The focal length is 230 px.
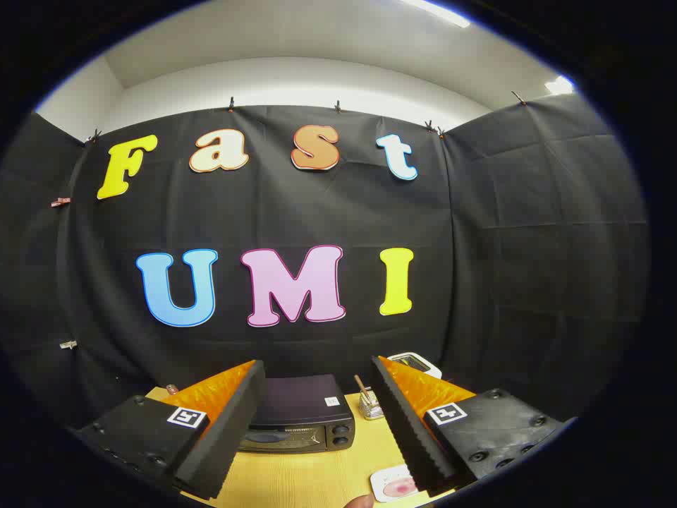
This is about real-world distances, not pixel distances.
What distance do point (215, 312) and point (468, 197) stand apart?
1.183m

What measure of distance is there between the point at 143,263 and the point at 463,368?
1460mm

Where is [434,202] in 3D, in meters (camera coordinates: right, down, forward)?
(0.445, -0.273, 0.960)

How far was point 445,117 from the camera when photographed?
108.4 centimetres

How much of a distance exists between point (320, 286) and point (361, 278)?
0.157 meters

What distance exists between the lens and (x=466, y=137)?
86.0 centimetres

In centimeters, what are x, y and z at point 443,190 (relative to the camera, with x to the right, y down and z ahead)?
(52.3, -35.8, 99.1)

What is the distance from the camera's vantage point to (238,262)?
0.694 metres

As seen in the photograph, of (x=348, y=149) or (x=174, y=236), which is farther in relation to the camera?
(x=348, y=149)

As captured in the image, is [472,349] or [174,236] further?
[472,349]

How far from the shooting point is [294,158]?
0.768 m

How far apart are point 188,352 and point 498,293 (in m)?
1.250

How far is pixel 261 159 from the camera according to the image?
724 millimetres

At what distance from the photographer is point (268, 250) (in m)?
0.726

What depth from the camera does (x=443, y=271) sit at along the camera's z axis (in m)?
0.954

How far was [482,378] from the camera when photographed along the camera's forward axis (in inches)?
28.65

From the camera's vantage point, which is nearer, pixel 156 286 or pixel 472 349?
pixel 156 286
